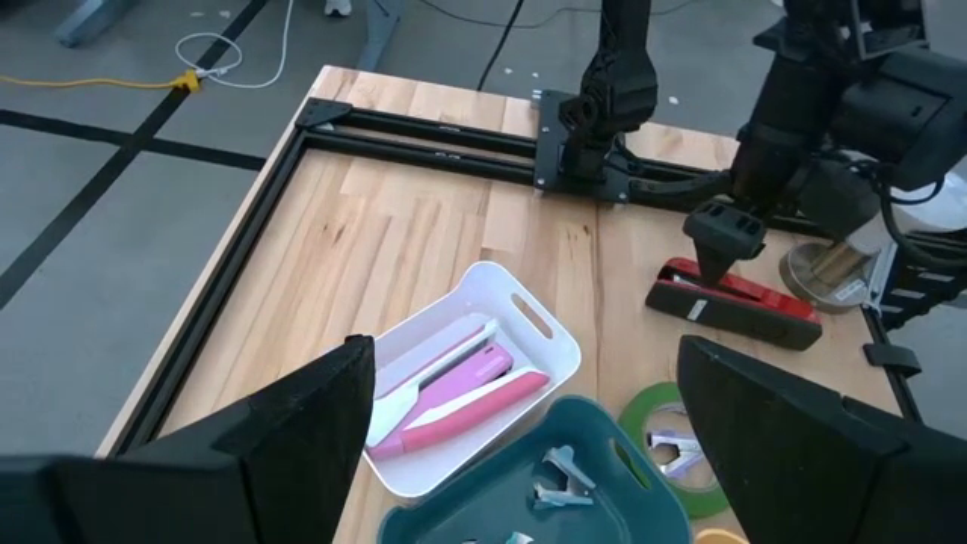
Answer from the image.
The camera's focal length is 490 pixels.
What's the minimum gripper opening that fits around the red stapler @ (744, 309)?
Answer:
5.9 cm
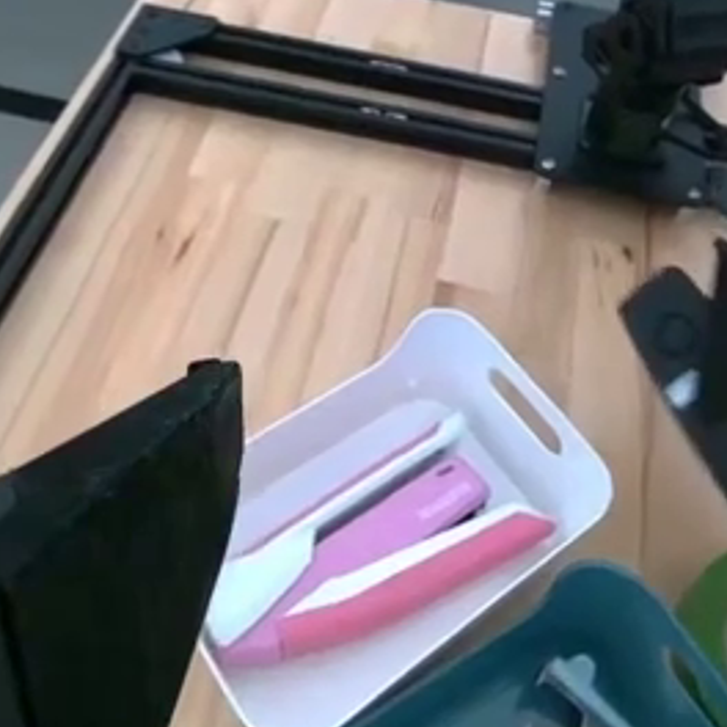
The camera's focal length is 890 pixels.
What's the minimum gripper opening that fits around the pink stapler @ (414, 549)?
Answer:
5.1 cm
